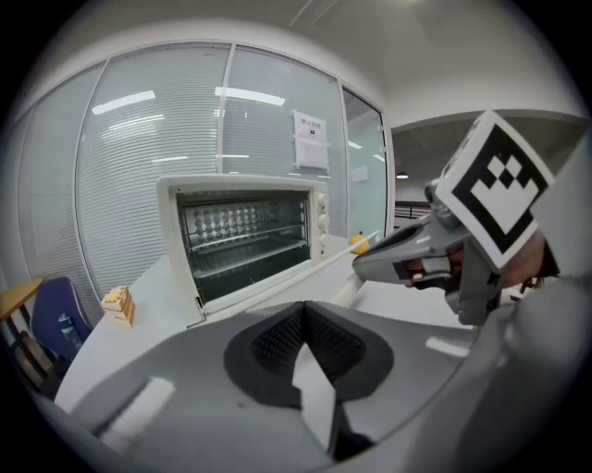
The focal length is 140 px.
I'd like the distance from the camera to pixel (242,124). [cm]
73.5 cm

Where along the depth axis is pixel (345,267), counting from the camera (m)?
0.425 m

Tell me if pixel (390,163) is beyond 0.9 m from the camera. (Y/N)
Y

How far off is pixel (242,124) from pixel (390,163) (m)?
1.884 m

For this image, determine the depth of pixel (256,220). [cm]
53.2 cm

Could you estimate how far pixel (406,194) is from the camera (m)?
4.602 m

